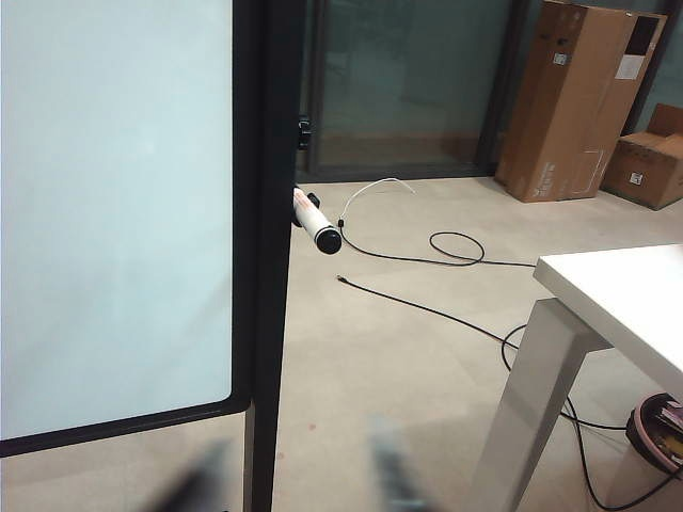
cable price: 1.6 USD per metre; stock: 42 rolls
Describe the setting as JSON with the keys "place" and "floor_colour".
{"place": "indoor room, like an office", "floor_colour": "beige"}

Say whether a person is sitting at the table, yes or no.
No, nobody is there.

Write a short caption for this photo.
Office floor with cables and boxes

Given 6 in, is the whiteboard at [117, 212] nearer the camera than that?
no

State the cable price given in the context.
1.6 USD per metre

